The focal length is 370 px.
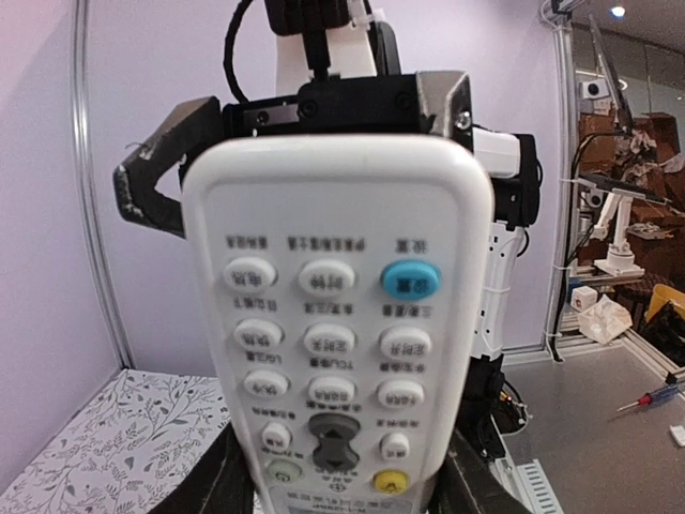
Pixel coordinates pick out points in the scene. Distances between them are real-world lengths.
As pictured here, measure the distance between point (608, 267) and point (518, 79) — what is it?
883 mm

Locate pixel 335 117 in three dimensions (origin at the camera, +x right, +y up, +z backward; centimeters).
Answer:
(-0.2, 5.7, -14.7)

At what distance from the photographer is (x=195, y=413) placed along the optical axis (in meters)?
0.606

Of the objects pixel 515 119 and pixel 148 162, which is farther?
pixel 515 119

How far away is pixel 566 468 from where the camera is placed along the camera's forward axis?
0.404 metres

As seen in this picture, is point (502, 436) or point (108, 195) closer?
point (502, 436)

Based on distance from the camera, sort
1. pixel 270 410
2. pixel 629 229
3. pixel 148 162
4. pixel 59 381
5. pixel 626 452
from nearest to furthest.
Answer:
pixel 270 410 < pixel 148 162 < pixel 626 452 < pixel 59 381 < pixel 629 229

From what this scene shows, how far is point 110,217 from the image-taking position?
2.335 ft

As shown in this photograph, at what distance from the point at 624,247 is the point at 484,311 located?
98.6cm

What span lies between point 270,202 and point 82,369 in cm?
85.1

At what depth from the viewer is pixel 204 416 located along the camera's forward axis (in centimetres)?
60.4

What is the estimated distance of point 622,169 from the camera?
305.2cm

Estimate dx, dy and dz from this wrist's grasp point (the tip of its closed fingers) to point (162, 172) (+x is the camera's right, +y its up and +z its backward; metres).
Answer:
(-0.058, 0.078, -0.014)

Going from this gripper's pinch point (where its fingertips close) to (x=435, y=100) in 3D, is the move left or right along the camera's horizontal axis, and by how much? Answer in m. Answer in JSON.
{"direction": "right", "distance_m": 0.029}

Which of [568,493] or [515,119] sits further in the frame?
[515,119]

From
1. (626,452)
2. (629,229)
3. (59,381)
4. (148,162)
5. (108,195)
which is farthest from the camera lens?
(629,229)

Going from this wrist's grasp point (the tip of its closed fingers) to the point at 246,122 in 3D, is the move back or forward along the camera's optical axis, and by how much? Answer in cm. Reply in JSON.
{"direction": "forward", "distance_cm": 7.3}

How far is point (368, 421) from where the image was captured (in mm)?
63

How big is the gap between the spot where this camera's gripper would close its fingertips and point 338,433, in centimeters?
3.5

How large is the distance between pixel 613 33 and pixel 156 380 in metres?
5.235

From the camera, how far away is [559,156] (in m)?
0.627

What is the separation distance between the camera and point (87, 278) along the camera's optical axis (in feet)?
2.287

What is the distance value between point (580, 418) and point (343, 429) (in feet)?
2.151

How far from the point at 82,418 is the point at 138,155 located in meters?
0.746

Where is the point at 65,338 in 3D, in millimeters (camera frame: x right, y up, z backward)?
(-571, -182, -601)

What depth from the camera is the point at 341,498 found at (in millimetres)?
72

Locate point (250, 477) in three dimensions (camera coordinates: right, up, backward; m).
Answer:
(-0.022, -0.055, -0.076)
